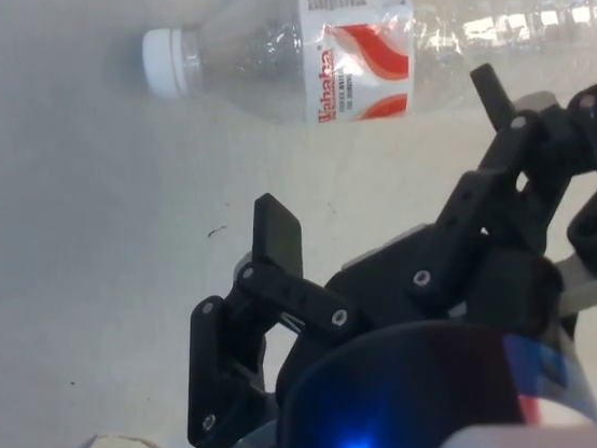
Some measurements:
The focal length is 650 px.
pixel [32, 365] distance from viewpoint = 52.4 centimetres
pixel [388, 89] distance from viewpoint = 29.7 centimetres
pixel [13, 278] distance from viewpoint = 45.5 centimetres
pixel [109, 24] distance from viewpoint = 33.4 centimetres
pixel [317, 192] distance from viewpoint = 41.8 centimetres
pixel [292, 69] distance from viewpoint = 29.1 centimetres
